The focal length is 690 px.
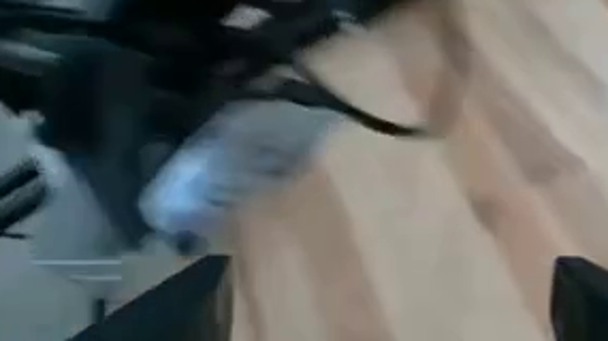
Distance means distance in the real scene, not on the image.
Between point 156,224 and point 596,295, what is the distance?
0.605ft

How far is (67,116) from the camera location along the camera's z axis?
28.2 centimetres

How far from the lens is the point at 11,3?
264 mm

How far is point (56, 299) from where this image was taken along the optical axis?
83.67 inches

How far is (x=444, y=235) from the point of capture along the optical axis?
1.644ft

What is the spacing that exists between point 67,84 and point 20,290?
2.178 m

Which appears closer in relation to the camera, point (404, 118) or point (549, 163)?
point (549, 163)

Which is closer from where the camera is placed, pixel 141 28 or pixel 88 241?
pixel 141 28

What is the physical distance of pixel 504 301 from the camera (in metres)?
0.449

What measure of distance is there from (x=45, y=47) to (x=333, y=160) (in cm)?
35.2

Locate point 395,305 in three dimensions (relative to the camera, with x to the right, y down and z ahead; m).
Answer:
(0.065, 0.095, 0.487)

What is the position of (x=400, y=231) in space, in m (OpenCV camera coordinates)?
(0.073, 0.046, 0.523)

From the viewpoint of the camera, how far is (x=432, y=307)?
471 millimetres

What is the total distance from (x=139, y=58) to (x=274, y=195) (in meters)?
0.348

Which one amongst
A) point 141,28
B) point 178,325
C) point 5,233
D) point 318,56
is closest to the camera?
point 178,325

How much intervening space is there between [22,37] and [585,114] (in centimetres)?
39.3

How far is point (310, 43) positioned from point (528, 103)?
0.850 feet

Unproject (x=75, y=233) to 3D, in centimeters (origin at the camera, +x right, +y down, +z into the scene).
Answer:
(-20.3, 5.6, 62.4)

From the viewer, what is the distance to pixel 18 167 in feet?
2.686

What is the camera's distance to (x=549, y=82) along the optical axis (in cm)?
53.9

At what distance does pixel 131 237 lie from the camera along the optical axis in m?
0.255

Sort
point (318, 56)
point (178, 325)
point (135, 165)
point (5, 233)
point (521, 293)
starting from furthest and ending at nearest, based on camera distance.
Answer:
point (5, 233)
point (318, 56)
point (521, 293)
point (135, 165)
point (178, 325)
